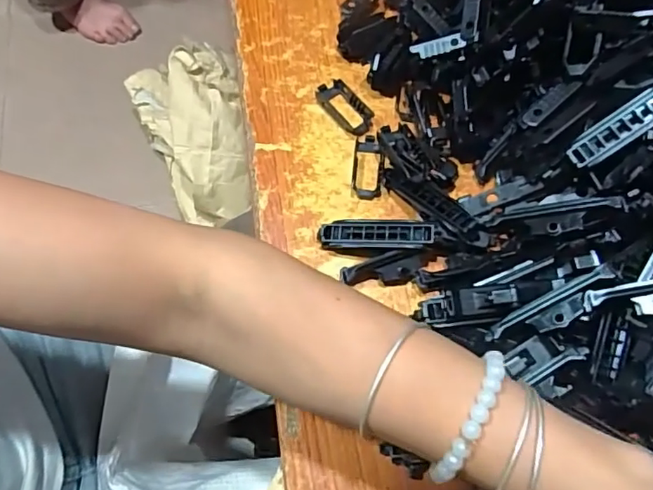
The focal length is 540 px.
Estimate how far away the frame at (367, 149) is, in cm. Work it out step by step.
Edge pixels: (371, 135), (365, 200)
Physical size: about 4.8 cm
Apparent size = sqrt((371 - 365)^2 + (200 - 135)^2) = 65 px
Depth = focal length * physical size / apparent size = 540 * 4.8 / 65 = 39.9 cm
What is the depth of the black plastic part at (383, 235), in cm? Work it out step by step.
Edge pixels: (317, 234), (435, 235)
Physical size: about 7.8 cm
Apparent size = sqrt((435 - 317)^2 + (235 - 234)^2) = 118 px
Depth = focal length * physical size / apparent size = 540 * 7.8 / 118 = 35.7 cm
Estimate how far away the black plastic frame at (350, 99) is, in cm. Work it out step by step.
Edge pixels: (321, 84), (368, 131)
Physical size: about 5.1 cm
Apparent size = sqrt((368 - 321)^2 + (131 - 84)^2) = 66 px
Depth = focal length * physical size / apparent size = 540 * 5.1 / 66 = 41.7 cm
